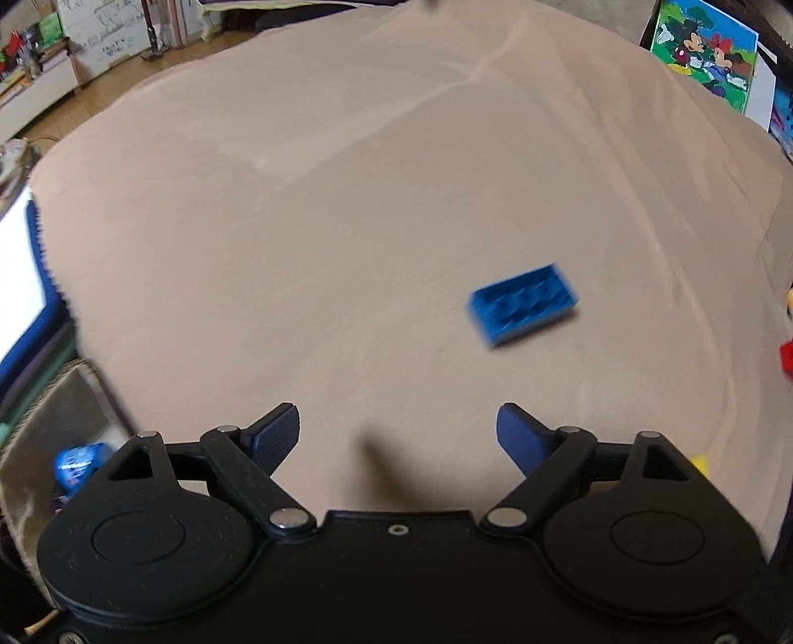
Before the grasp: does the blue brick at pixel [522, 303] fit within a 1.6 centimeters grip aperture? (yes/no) no
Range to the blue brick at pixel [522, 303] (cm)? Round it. 21
